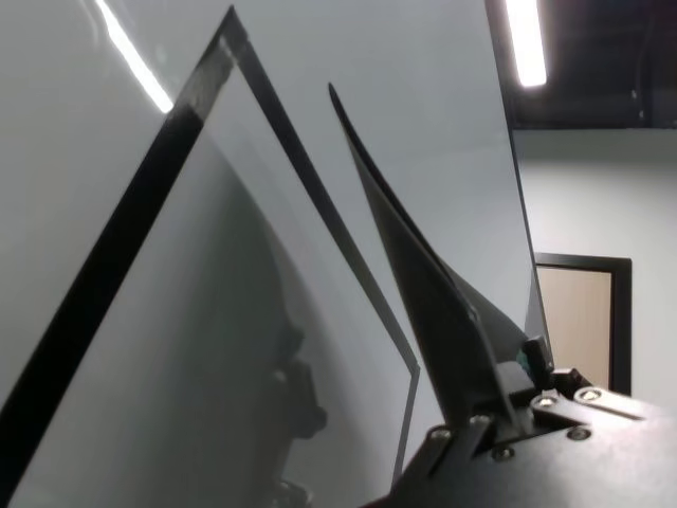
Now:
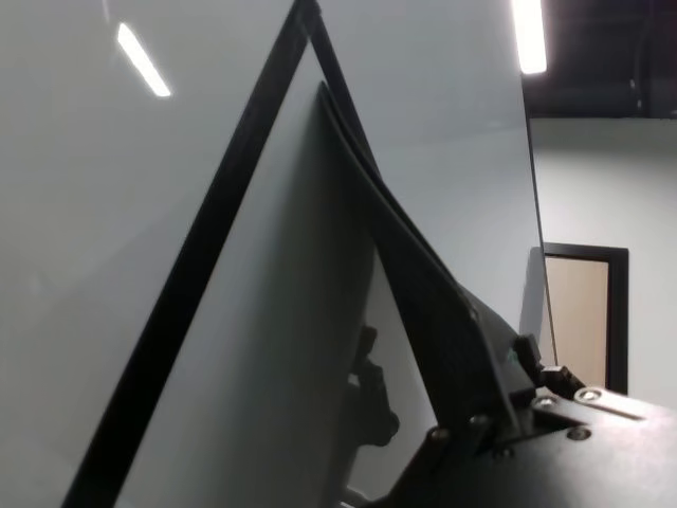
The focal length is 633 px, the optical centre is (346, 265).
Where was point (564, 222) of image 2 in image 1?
[566, 233]
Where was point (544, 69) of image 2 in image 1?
[543, 81]
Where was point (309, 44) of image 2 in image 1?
[236, 67]
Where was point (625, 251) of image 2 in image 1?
[628, 261]
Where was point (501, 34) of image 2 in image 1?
[473, 50]
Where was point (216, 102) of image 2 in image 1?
[130, 120]
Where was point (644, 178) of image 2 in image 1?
[646, 188]
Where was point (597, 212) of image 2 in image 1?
[599, 222]
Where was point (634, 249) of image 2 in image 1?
[636, 258]
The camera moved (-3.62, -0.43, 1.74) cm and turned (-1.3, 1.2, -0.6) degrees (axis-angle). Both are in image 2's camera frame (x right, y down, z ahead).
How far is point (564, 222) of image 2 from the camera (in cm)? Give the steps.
In image 1: (566, 233)
Lens distortion: small
Without the rotation = (566, 233) rotated by (1.3, -1.2, 0.6) degrees = (552, 221)
Parallax in x = 552 - 564 = -12 px
Pixels from centre = 552 - 346 = 206 px
Depth = (focal length * move right - pixels from centre * move ahead) / parallax = (633 * (-3.62) - 206 * 1.74) / (-12) = (-2291.46 - 358.44) / (-12) = -2649.9 / (-12) = 220.8 cm
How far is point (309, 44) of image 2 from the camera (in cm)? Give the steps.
In image 1: (236, 67)
Lens distortion: small
Without the rotation = (236, 67) rotated by (1.3, -1.2, 0.6) degrees = (224, 49)
Parallax in x = 224 - 309 = -85 px
Pixels from centre = 224 - 346 = -122 px
Depth = (focal length * move right - pixels from centre * move ahead) / parallax = (633 * (-3.62) - (-122) * 1.74) / (-85) = (-2291.46 - (-212.28)) / (-85) = -2079.18 / (-85) = 24.5 cm
